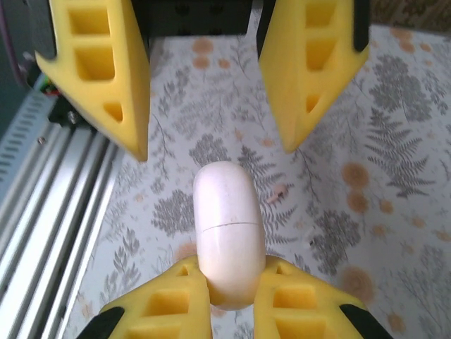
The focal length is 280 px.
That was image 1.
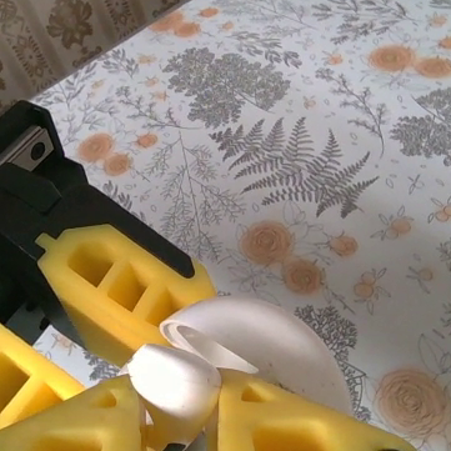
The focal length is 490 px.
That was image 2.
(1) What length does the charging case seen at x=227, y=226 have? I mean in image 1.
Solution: 4.3 centimetres
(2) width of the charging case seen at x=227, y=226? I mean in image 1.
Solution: 2.0 centimetres
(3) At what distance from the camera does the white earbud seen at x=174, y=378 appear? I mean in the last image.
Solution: 7.7 centimetres
